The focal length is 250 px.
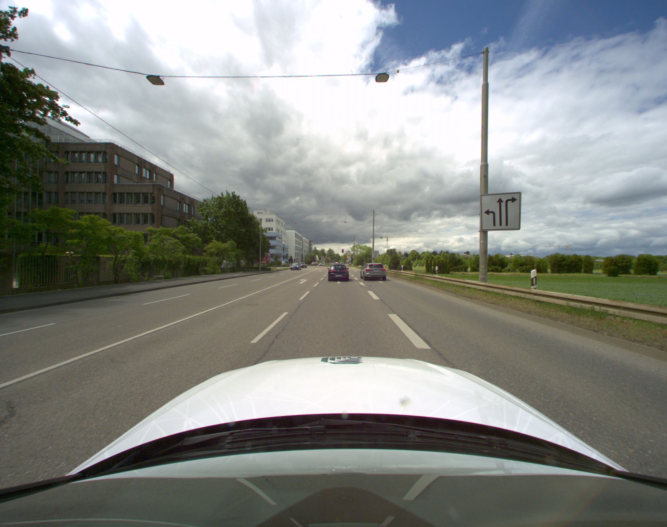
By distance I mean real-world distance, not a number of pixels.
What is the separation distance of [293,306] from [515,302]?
6955 mm

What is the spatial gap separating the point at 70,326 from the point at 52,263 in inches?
677

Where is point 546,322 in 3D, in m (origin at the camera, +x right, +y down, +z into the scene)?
(4.88, 1.38, 5.83)

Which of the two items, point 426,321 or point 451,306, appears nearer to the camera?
point 426,321

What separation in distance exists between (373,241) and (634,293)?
101 feet

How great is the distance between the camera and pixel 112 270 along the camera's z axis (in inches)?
652

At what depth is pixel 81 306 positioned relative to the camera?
9.40m

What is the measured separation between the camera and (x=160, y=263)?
2344 cm

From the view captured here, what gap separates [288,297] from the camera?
1098cm

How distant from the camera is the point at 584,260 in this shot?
68823 mm

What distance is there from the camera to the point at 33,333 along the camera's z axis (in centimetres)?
569

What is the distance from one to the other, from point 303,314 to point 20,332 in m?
6.62

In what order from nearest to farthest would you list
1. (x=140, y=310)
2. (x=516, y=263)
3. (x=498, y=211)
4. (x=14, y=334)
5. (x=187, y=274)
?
(x=14, y=334), (x=140, y=310), (x=498, y=211), (x=187, y=274), (x=516, y=263)

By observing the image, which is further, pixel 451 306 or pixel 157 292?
pixel 157 292

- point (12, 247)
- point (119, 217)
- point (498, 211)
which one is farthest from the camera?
point (119, 217)

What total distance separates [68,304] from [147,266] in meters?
13.4

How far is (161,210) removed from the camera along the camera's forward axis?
37421mm

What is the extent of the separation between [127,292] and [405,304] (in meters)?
13.8

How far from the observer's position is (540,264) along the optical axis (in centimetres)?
7061

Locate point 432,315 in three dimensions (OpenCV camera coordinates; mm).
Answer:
(2654, 1487, 7023)

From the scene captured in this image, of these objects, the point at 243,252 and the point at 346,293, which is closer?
the point at 346,293

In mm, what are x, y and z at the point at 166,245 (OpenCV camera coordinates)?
(-15755, -1475, 22938)

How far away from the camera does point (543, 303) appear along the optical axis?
270 inches
